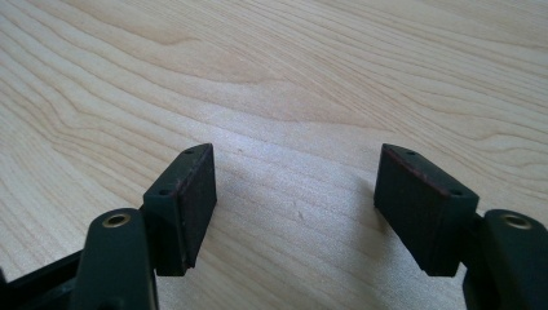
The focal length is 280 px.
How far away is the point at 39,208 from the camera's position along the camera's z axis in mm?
105

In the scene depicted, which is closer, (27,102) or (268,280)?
(268,280)

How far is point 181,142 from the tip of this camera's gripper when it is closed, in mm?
50

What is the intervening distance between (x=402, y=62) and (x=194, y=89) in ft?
0.348

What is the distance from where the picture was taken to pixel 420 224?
0.072m

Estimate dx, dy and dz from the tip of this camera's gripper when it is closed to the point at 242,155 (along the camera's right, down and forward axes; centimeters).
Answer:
(-2.2, -0.6, 0.5)

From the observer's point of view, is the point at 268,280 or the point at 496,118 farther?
the point at 496,118

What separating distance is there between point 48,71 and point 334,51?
0.145m

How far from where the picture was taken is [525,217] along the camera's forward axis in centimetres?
6.3

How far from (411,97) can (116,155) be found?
13.5 cm

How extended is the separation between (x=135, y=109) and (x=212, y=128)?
0.125 ft

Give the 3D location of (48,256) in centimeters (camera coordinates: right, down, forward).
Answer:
(-7.8, 3.5, 9.7)

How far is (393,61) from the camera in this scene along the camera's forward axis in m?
0.145

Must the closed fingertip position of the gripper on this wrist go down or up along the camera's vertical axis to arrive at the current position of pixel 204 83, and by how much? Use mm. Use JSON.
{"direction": "up", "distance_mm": 41}

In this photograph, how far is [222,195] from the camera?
0.355ft

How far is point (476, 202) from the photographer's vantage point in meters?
0.063

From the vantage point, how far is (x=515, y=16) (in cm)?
16.3

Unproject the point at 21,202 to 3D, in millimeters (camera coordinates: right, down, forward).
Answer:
(-96, 18, 106)

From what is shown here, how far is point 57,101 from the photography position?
13.0 centimetres

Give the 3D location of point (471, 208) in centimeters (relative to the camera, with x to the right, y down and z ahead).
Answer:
(4.5, 1.2, 6.4)

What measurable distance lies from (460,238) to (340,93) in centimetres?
8.4

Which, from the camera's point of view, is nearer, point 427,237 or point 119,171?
point 427,237

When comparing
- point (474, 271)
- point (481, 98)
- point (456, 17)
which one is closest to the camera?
point (474, 271)

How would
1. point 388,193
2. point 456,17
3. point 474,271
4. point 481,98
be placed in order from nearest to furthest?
1. point 474,271
2. point 388,193
3. point 481,98
4. point 456,17

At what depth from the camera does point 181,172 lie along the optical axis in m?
0.072

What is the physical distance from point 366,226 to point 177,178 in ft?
0.229

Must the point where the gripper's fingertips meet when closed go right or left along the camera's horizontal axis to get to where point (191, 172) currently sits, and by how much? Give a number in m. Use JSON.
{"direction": "left", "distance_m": 0.030}
